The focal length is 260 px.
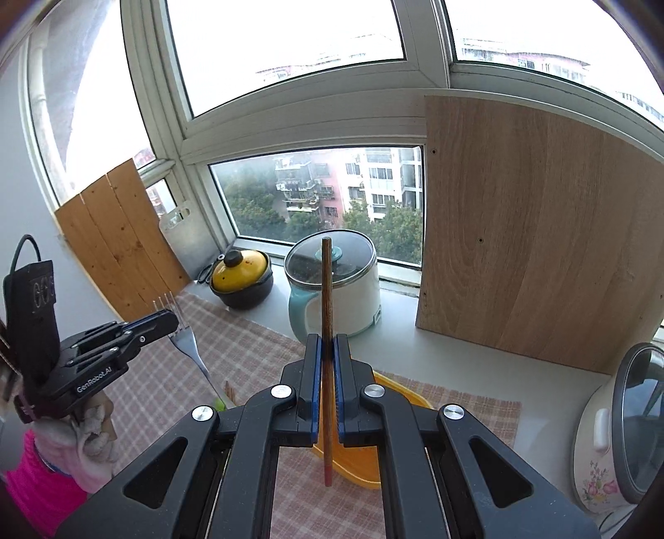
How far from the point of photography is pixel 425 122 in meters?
0.303

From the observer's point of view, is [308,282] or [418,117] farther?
[308,282]

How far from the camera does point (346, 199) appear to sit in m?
0.560

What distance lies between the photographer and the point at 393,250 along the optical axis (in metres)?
0.584

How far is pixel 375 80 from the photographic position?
0.297 metres

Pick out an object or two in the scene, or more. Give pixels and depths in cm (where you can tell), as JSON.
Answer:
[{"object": "yellow plastic holder", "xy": [357, 463], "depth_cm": 30.2}, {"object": "checked cloth", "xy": [257, 344], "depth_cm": 52.1}, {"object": "steel fork", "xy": [183, 336], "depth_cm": 19.8}, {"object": "single wooden chopstick", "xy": [326, 299]}]

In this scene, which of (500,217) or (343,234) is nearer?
(500,217)

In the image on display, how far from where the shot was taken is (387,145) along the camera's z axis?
0.413 metres

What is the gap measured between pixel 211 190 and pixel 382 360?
0.699 metres

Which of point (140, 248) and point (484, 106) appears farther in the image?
point (140, 248)

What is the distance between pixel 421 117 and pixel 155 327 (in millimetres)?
411

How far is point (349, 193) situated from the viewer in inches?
21.49

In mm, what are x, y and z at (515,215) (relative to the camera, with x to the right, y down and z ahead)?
(261, -83, 277)

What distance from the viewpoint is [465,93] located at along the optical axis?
0.241m

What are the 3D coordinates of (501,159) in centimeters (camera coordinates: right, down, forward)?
(22.8, -15.3, 25.1)

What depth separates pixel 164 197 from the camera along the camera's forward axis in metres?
0.681

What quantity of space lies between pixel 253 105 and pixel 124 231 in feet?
1.574

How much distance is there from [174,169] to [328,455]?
32.80 inches
